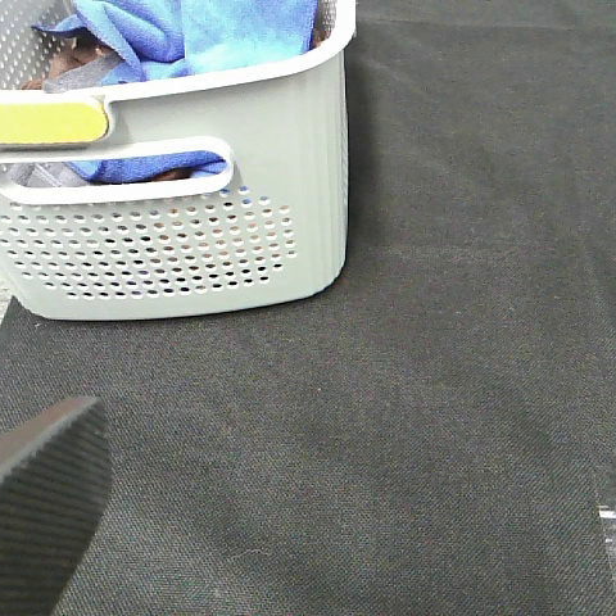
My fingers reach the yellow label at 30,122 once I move 15.1 centimetres to the left, 3.6 centimetres up and 20.0 centimetres forward.
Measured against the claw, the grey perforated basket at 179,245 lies left.
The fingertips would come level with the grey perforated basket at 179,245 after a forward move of 26.2 centimetres.
